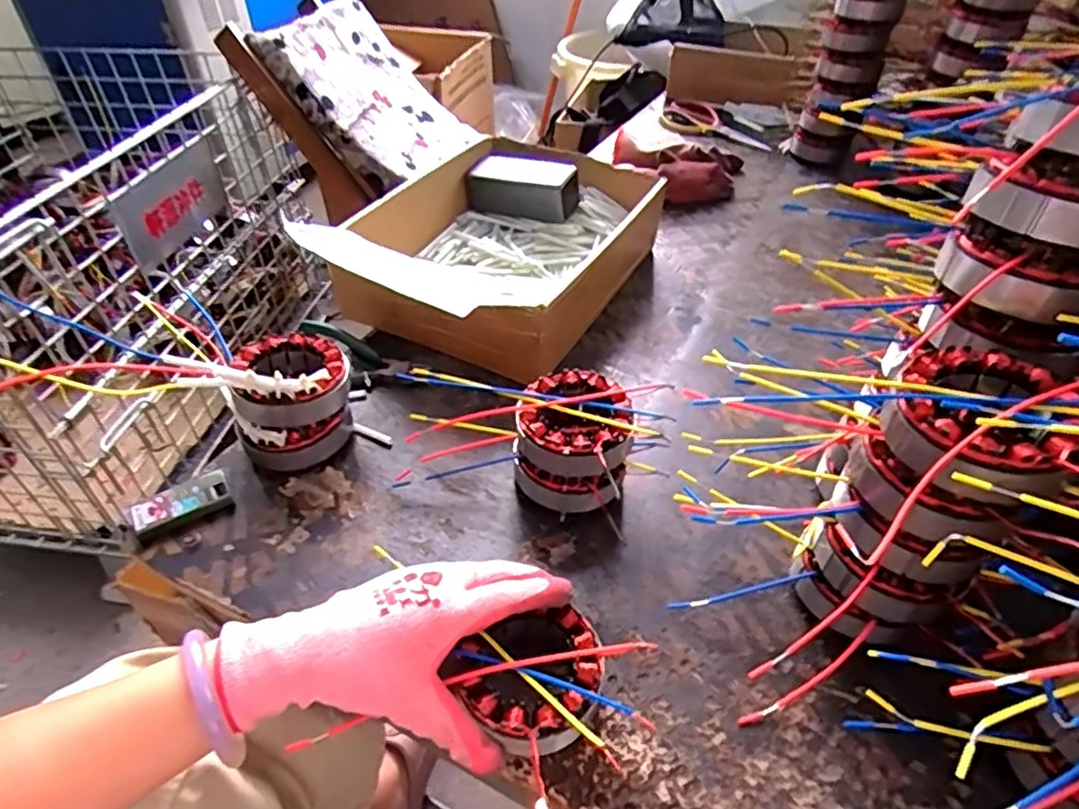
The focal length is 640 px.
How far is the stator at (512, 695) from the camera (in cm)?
37.6
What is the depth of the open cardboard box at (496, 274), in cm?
71.1
